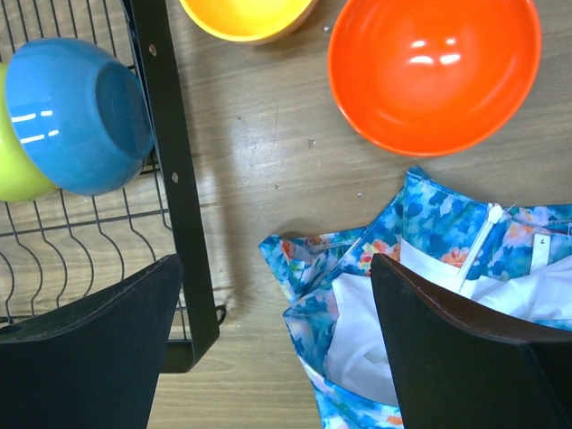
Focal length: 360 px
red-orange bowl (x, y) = 436,70
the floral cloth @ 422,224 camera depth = 24.4 centimetres
